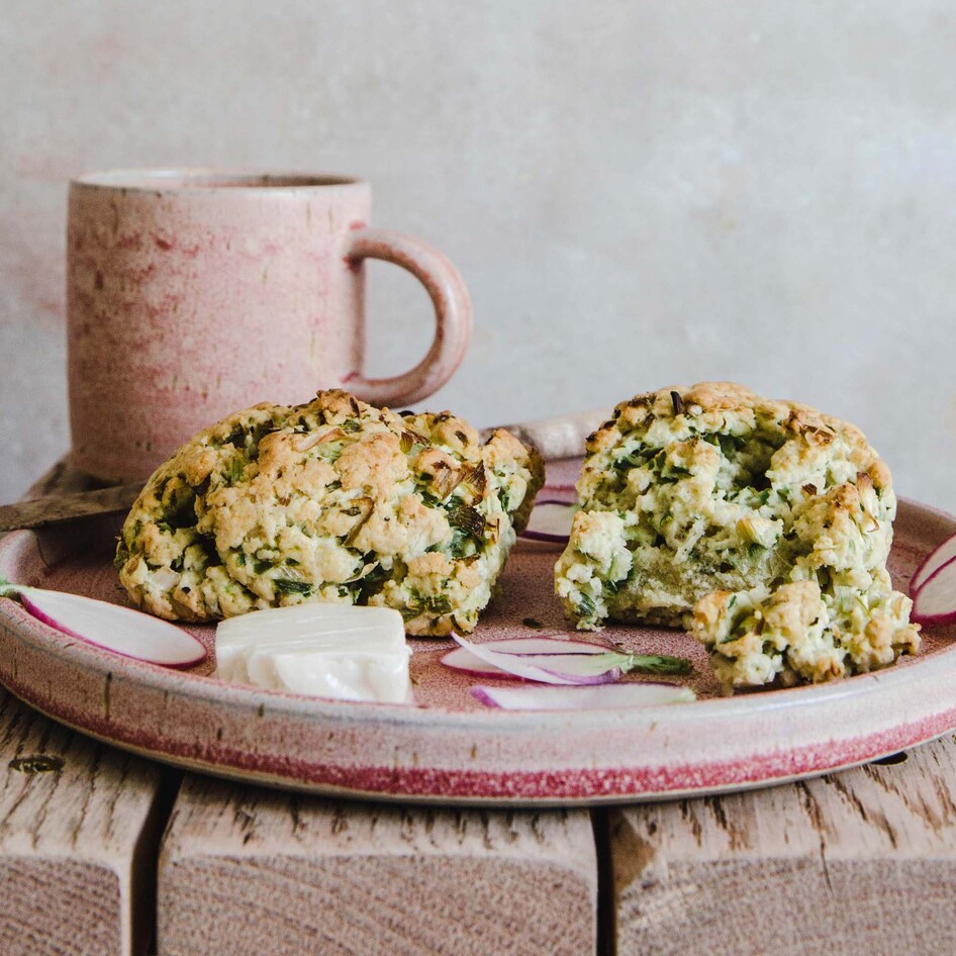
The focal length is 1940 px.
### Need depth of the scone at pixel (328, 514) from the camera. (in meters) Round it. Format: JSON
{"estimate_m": 0.42}

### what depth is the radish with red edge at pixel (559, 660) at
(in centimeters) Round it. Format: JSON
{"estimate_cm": 40}

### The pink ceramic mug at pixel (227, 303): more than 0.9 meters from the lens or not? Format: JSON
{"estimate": false}

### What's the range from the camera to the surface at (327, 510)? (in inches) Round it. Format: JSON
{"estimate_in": 17}

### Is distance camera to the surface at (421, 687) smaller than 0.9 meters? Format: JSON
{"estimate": true}

